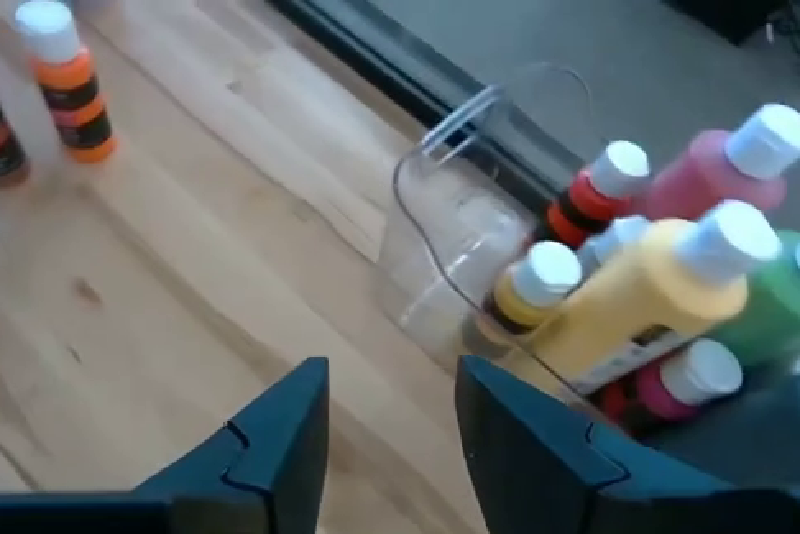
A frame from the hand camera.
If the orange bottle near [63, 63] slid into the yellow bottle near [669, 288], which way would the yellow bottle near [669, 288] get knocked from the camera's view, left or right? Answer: right
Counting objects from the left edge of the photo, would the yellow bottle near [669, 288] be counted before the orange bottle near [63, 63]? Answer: no
